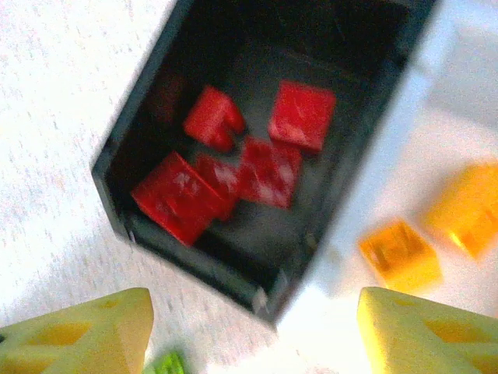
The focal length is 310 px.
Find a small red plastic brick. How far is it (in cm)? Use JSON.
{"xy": [303, 109], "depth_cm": 17.5}
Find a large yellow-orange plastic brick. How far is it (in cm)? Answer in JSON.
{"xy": [401, 259], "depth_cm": 16.8}
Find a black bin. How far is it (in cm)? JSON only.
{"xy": [348, 47], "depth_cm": 18.0}
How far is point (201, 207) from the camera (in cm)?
18.1
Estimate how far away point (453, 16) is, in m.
0.128
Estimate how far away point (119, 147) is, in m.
0.156
